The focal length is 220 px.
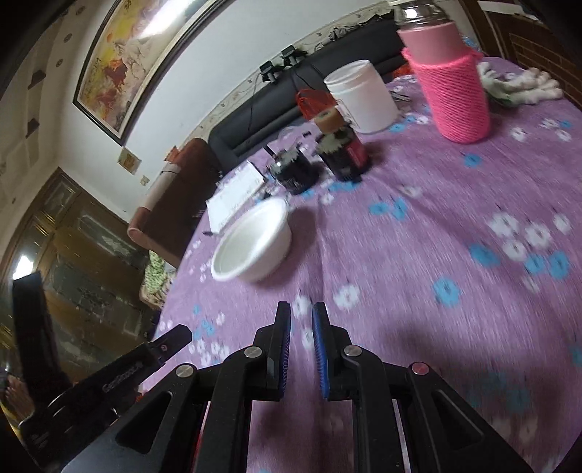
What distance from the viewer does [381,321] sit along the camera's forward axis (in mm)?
162

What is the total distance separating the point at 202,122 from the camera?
4.903 ft

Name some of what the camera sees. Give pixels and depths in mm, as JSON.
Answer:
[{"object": "white tub", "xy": [364, 95], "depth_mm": 245}, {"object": "pink bottle", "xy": [451, 87], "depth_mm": 133}, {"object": "bowl", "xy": [255, 240], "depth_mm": 316}]

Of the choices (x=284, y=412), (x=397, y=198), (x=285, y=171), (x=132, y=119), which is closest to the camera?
(x=284, y=412)

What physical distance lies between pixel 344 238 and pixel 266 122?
128.1cm

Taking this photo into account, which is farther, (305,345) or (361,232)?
(361,232)

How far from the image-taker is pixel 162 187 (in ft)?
4.137

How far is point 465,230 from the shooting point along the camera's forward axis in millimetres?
148

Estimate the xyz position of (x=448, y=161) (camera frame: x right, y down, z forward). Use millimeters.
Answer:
(165, -97, 189)

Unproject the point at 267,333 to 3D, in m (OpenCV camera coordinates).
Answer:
(-0.013, 0.037, 0.096)

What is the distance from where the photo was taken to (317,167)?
33.6 cm

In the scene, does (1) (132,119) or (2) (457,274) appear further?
(1) (132,119)

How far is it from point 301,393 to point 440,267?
0.155 metres

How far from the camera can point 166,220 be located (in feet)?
4.104

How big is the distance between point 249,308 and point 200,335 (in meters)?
0.112

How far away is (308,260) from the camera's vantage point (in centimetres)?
24.2

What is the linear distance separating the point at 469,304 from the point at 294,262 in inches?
7.27

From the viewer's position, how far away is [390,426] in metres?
0.042
